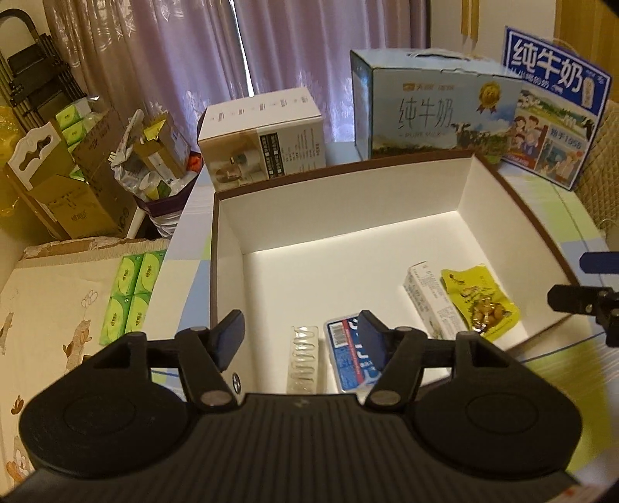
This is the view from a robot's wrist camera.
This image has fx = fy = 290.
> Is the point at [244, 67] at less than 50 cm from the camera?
no
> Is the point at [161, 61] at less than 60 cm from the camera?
no
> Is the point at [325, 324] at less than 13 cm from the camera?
no
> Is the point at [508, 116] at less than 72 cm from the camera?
yes
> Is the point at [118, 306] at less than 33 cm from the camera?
no
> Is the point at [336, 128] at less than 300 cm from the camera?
yes
